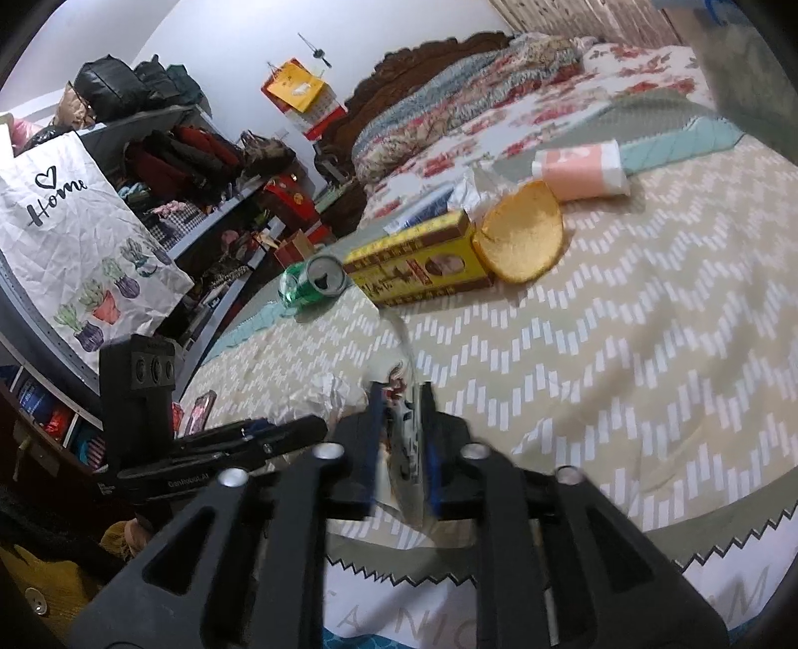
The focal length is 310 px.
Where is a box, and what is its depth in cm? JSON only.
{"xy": [428, 260], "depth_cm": 22.6}
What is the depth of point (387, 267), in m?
0.25
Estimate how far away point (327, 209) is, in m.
1.96
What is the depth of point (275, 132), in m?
1.94
